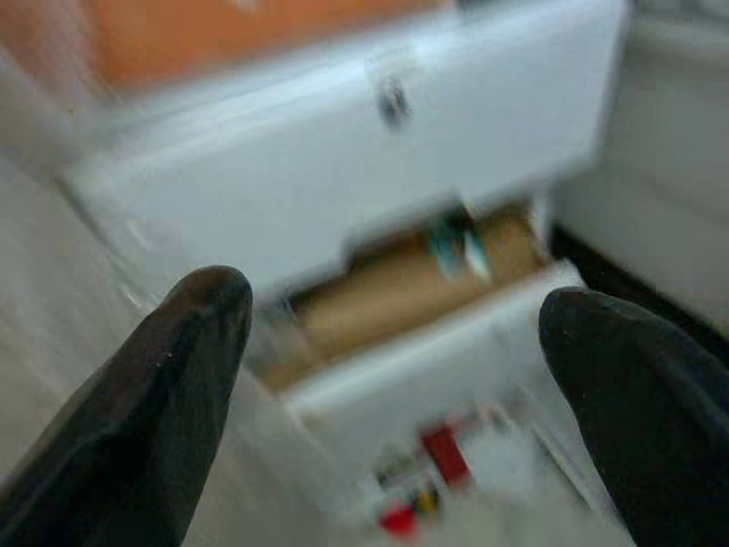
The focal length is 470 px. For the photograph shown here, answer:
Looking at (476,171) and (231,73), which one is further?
(476,171)

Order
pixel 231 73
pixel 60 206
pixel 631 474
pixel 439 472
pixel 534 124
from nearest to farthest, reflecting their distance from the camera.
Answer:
pixel 631 474, pixel 60 206, pixel 231 73, pixel 534 124, pixel 439 472

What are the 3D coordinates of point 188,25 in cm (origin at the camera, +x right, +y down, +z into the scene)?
(-10.4, -14.5, 27.0)

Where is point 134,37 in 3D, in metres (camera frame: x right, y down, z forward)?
(-0.134, -0.136, 0.266)

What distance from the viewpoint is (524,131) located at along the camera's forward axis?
1.250ft

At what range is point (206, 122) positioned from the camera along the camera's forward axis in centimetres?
29.7

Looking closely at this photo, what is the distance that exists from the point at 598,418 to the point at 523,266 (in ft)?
1.605

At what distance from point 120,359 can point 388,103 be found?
0.954 feet

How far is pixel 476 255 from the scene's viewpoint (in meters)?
0.540

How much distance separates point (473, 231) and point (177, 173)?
0.343m

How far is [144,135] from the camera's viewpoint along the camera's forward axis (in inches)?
11.45

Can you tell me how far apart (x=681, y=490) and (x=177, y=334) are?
0.075 meters

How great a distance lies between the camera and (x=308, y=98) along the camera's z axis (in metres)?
0.311

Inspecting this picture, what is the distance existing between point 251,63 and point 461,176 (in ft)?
0.604

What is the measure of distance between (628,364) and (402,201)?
312 millimetres

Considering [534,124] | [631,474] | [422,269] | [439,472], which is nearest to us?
[631,474]

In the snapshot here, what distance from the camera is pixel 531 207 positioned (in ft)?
1.728

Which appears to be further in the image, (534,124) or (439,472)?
(439,472)

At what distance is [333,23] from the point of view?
0.973 feet

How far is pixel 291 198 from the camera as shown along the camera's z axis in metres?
0.337

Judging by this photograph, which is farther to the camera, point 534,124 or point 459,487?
point 459,487

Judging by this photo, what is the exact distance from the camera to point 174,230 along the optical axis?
12.59 inches

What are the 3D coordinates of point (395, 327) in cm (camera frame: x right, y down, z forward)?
(3.1, 5.9, 50.3)
